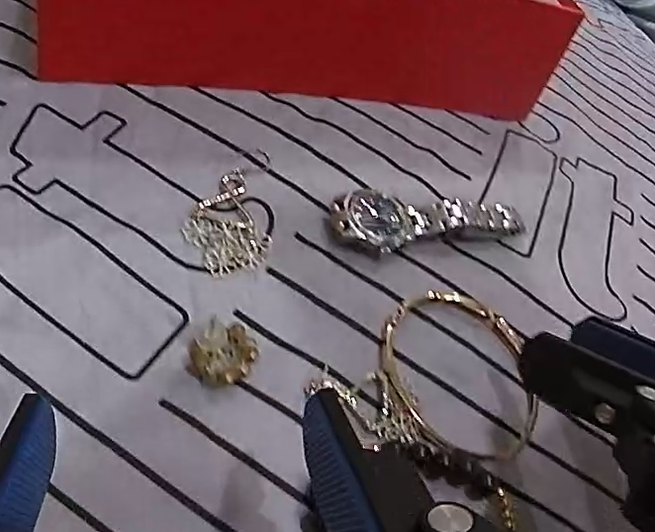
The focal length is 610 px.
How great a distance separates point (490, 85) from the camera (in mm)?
265

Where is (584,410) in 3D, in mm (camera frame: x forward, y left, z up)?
(157, -74, -40)

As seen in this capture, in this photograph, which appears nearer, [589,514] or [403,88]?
[589,514]

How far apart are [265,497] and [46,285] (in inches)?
3.36

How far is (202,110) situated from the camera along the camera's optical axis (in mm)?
220

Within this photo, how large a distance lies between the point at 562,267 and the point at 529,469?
89mm

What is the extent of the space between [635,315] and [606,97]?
0.547 feet

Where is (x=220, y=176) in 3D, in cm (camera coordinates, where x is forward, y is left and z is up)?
(20.5, 3.6, 3.1)

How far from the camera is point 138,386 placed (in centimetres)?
15.3

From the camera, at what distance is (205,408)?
0.16m

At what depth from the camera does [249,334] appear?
0.17 meters

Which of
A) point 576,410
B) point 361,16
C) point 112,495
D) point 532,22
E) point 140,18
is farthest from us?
point 532,22

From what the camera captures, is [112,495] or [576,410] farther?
[576,410]

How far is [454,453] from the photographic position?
0.565ft

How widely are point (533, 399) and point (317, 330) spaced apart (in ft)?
0.26

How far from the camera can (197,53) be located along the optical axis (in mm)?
214

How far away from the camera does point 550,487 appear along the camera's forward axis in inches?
7.04

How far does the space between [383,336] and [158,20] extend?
0.436 feet

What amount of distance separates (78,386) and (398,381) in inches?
3.62

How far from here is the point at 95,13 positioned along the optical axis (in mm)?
188

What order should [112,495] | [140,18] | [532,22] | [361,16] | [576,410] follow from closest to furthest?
[112,495] < [576,410] < [140,18] < [361,16] < [532,22]

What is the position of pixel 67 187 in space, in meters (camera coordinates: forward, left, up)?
(0.181, 0.083, 0.025)

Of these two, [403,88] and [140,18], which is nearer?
[140,18]
